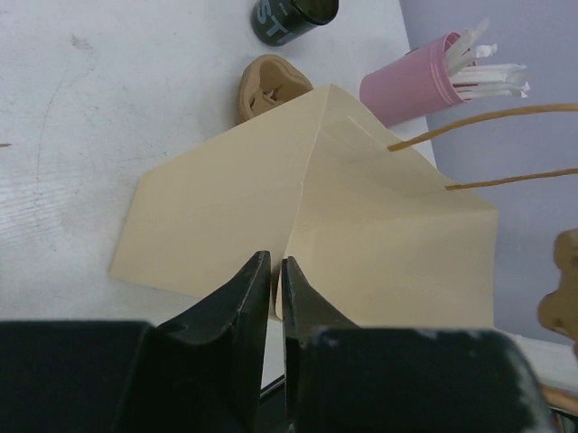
The bag at [377, 253] sits, compared with the black-lidded cup, to the right in the photo.
Vertical direction in the photo, the bag at [377, 253] to the black-lidded cup: up.
